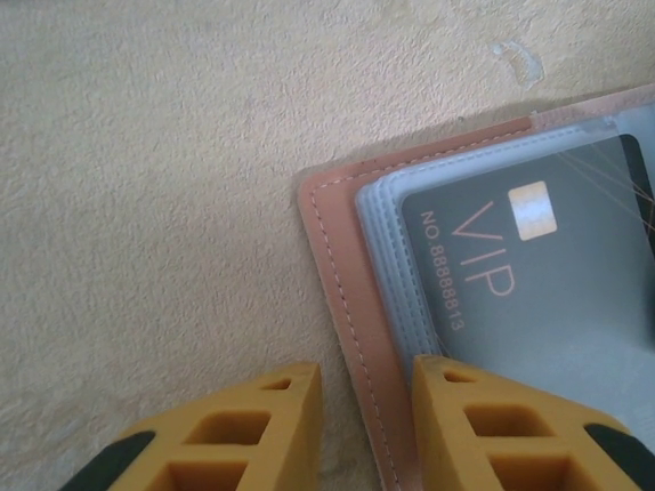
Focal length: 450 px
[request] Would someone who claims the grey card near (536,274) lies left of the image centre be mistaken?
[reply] Yes
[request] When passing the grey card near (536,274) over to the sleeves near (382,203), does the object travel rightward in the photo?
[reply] No
